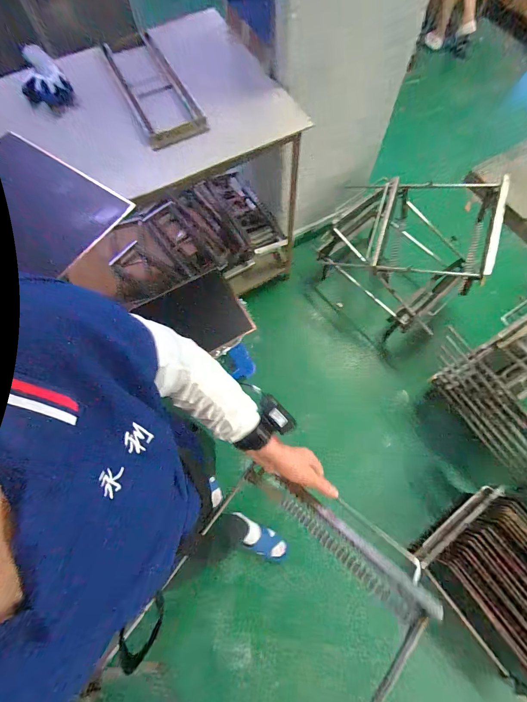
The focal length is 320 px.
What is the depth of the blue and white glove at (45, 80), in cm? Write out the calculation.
Edges: (22, 47), (68, 107)
Physical size ~ 24.4 cm
Apparent size = sqrt((68 - 22)**2 + (107 - 47)**2) = 76 px
Distance = focal length * physical size / apparent size = 320 * 24.4 / 76 = 102.7 cm
